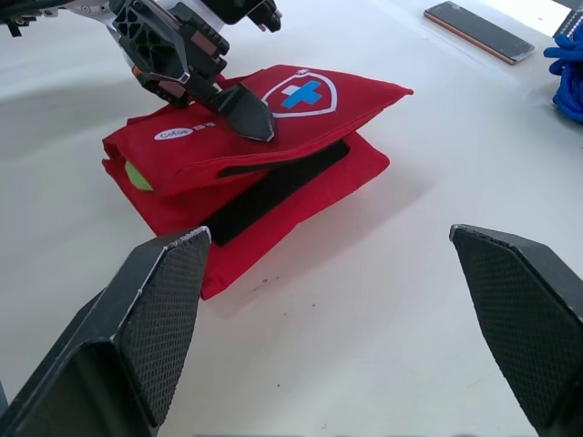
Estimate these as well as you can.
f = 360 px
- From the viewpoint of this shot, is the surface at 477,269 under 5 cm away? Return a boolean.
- False
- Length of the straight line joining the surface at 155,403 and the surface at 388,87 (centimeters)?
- ~24.8 cm
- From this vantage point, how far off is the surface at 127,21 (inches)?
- Close to 7.6 in.
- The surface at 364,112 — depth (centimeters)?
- About 24.6 cm.
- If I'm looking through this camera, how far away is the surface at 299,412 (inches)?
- It's roughly 7.8 in from the lens.
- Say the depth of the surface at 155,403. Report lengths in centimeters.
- Maybe 6.6 cm.
